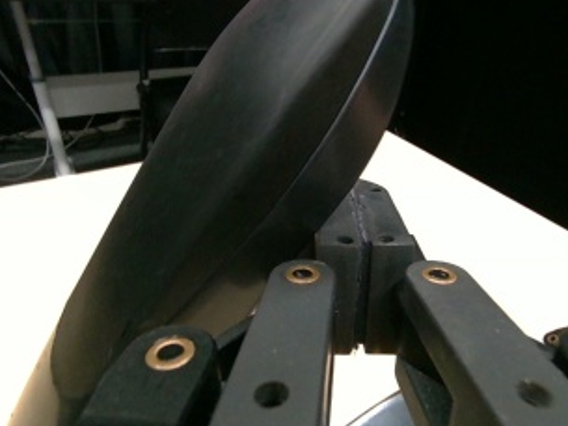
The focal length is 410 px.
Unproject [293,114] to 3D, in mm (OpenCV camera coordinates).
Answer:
(2, -18, 76)

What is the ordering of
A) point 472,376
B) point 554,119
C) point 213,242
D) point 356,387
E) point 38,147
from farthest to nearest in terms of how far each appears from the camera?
point 38,147 > point 554,119 > point 356,387 > point 213,242 > point 472,376

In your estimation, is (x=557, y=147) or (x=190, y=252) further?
(x=557, y=147)

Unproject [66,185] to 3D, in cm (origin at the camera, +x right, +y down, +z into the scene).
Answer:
(-22.5, -2.9, 44.0)

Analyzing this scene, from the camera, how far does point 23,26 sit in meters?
1.346

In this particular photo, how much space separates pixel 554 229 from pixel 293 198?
43.9cm

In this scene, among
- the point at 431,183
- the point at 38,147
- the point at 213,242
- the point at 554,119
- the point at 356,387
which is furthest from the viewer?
the point at 38,147

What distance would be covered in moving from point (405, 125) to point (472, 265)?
113.2cm

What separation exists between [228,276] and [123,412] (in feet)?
0.119

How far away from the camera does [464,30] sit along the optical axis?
3.552 feet

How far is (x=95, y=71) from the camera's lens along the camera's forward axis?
6.057 ft

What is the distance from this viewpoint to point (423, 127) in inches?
51.99

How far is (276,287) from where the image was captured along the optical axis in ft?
0.236

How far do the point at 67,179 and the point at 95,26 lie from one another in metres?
1.583

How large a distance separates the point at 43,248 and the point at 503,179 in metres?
1.121

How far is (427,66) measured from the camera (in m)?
1.236

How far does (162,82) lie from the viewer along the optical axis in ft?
4.151

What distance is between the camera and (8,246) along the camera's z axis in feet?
1.166

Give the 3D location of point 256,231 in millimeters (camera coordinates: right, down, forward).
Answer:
(-5, 4, 81)

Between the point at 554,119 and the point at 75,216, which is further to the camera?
the point at 554,119

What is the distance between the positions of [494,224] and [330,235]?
0.394m

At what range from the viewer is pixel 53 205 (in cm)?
40.9

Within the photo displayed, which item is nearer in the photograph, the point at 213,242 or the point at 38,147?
the point at 213,242
